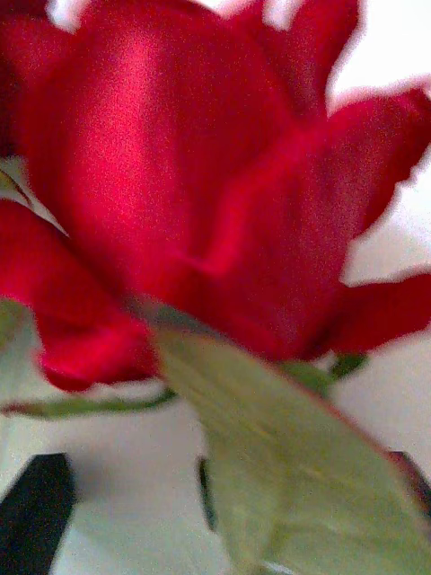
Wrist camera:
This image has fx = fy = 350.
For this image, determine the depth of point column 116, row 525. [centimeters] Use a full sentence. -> Point column 116, row 525 appears at a camera distance of 10.4 cm.
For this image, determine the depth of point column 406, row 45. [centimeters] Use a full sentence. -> Point column 406, row 45 appears at a camera distance of 10.9 cm.
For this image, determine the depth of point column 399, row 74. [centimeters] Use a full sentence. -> Point column 399, row 74 appears at a camera distance of 10.8 cm.
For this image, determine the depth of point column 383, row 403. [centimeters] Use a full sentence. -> Point column 383, row 403 appears at a camera distance of 10.6 cm.
